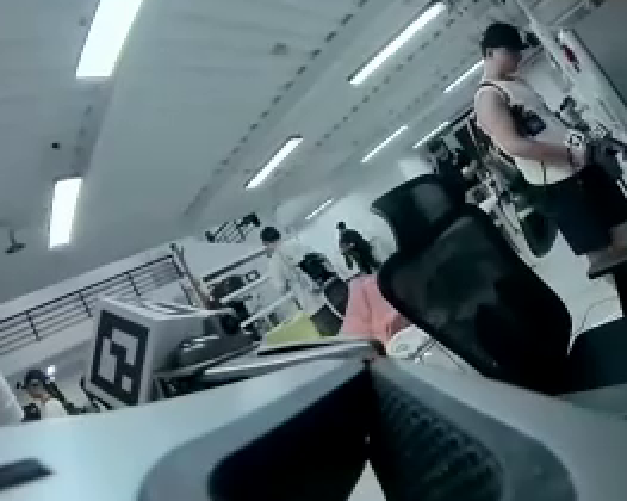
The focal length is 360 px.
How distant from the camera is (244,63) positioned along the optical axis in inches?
110.30

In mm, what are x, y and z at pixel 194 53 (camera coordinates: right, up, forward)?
(-915, 1391, 2376)

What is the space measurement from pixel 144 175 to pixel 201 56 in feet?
5.04

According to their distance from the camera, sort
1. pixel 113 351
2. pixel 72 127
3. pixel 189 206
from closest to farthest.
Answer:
pixel 113 351 → pixel 72 127 → pixel 189 206

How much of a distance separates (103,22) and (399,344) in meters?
2.23

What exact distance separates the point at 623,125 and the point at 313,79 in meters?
2.76

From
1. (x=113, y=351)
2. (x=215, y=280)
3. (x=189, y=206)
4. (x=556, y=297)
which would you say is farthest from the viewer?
(x=189, y=206)

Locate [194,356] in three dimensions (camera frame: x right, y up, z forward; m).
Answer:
(-0.074, -0.066, 0.226)

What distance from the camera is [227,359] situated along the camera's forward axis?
9.24 inches

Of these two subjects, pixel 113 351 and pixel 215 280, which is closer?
pixel 113 351

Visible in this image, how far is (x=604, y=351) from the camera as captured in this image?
82.0cm

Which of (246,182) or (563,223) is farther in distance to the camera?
(246,182)

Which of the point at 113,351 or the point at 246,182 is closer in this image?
the point at 113,351

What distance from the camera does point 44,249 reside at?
135.38 inches

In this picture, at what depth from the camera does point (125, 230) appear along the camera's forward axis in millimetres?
4328

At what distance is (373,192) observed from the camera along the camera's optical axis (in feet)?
14.08

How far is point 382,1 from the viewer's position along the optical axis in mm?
2637

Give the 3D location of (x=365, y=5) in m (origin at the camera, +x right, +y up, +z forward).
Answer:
(0.411, 2.173, 2.740)

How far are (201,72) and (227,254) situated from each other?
225.9cm

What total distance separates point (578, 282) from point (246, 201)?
3.67m

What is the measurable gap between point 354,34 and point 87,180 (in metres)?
2.74

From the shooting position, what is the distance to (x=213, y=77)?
9.066ft

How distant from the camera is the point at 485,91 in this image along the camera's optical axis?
55.84 inches
